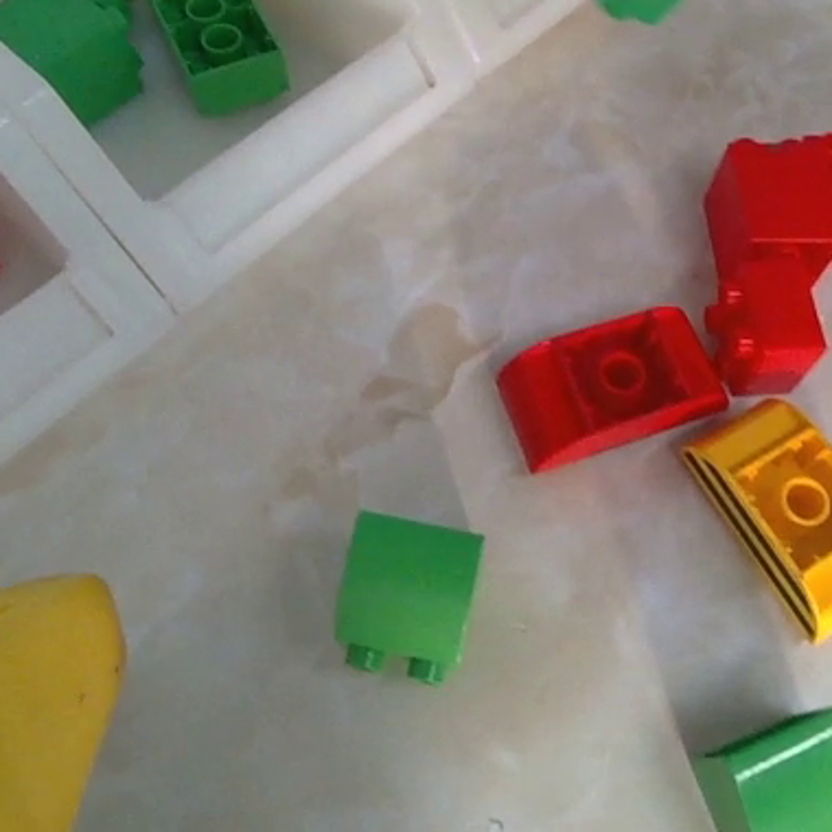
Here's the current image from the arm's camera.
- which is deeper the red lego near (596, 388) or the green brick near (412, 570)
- The red lego
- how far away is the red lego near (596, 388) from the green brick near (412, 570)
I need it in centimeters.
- 7.3 centimeters
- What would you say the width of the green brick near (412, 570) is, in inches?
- 1.2 inches
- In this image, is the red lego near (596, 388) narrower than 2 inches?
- Yes
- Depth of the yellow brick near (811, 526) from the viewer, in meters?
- 0.229 meters
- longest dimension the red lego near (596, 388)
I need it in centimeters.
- 6.0 centimeters
